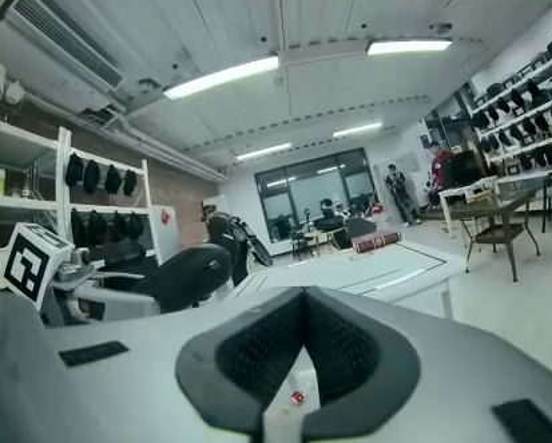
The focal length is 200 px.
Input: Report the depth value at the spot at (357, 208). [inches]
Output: The spot at (357, 208) sits about 166.2 inches away.
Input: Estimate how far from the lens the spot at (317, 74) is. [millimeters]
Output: 2385 millimeters from the camera.
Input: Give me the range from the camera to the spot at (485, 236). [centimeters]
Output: Somewhere near 134.8 centimeters.
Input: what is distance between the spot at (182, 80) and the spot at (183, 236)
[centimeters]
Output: roughly 275.8 centimeters
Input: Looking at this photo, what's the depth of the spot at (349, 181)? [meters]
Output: Maybe 4.215 meters.
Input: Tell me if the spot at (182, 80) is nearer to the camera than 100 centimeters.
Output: No.
